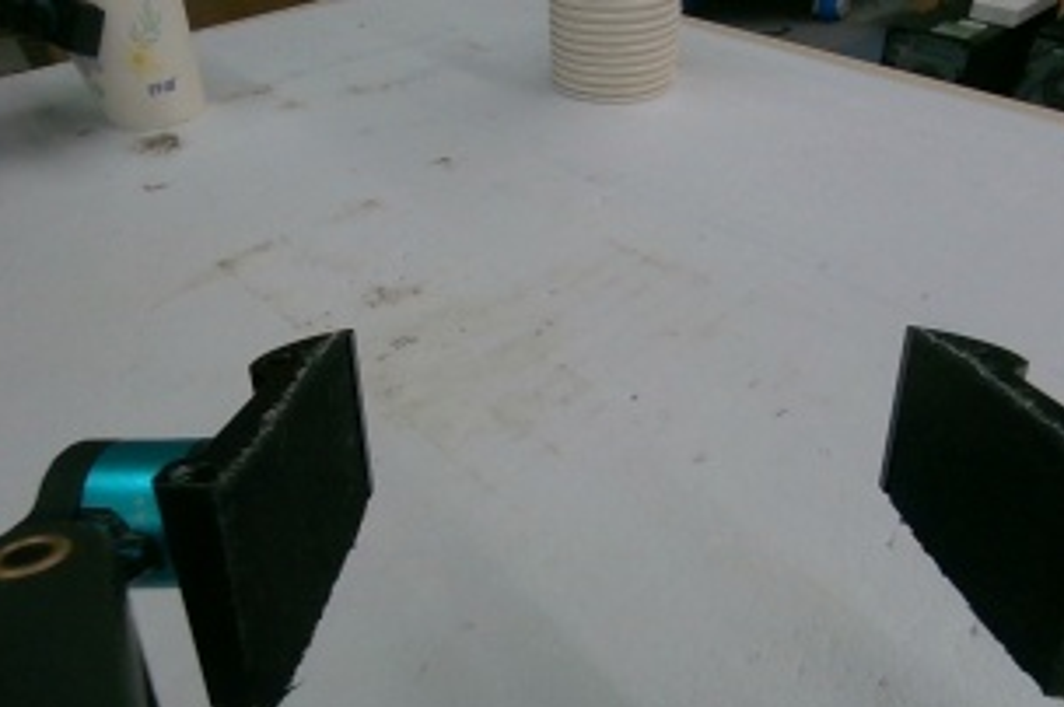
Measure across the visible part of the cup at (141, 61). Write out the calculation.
True size ≈ 5.7 cm
Edges: (81, 75), (194, 50)
Apparent size = √((194 − 81)² + (75 − 50)²) = 116 px
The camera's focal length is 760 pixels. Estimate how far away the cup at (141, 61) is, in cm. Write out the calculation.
Depth = focal length × true size / apparent size = 760 × 5.7 / 116 = 37.3 cm
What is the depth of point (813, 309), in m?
0.266
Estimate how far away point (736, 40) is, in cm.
48.2
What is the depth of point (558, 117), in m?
0.402
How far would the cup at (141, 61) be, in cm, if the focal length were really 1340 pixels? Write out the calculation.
Depth = focal length × true size / apparent size = 1340 × 5.7 / 116 = 65.8 cm
